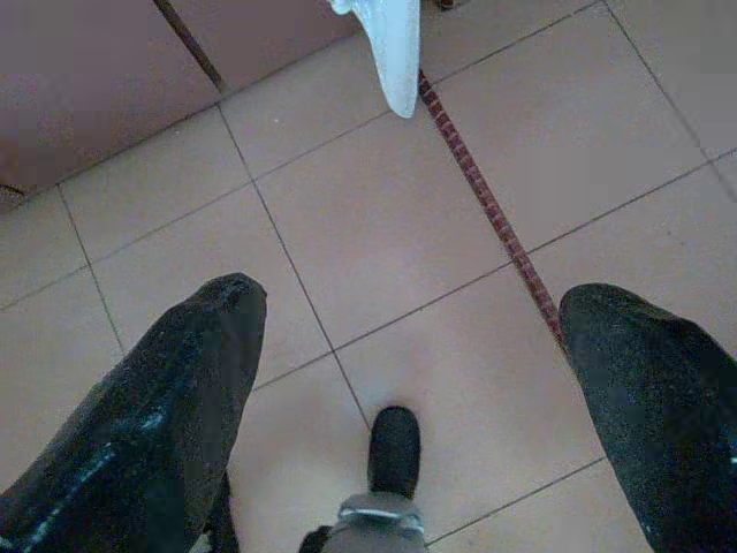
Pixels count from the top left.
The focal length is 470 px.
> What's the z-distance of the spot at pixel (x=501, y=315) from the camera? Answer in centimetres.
Roughly 65.8 cm.
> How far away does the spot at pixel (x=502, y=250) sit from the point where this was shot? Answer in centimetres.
Roughly 66.8 cm.
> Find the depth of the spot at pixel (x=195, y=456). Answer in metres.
Roughly 0.067 m.
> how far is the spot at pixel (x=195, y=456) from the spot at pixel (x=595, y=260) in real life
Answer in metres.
Roughly 0.679 m.
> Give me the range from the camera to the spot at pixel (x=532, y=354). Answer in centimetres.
Roughly 64.5 cm.
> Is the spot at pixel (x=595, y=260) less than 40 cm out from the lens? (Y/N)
N.
